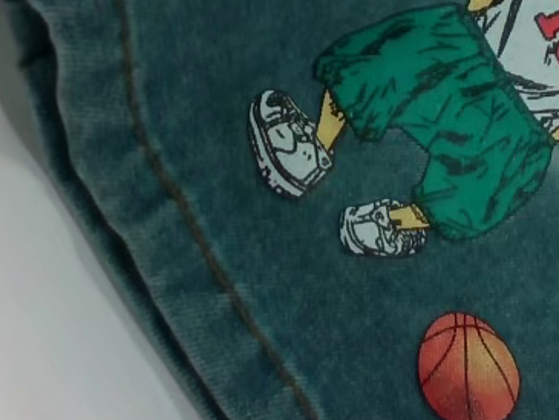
Query: In this picture, how far from the camera is the point at column 506, row 233? Use a full sentence.
Result: The distance between the lens and the point at column 506, row 233 is 23 cm.
Query: the depth at the point at column 328, row 175? Use a full sentence.
Result: The estimated depth of the point at column 328, row 175 from the camera is 21 cm.
Query: Depth of the point at column 207, row 103 from the viewer? Use a full sentence.
Result: The camera sees the point at column 207, row 103 at a depth of 20 cm.
Query: Has the point at column 239, row 394 got more than 38 cm of space between it and the camera?
Result: no
Query: What depth does the camera see the point at column 201, row 319 at? Use a full sentence.
Result: The picture puts the point at column 201, row 319 at a depth of 19 cm.
Query: Find the distance between the point at column 156, row 152 and the camera. Use a full sentence.
Result: Looking through the camera, the point at column 156, row 152 is about 19 cm away.
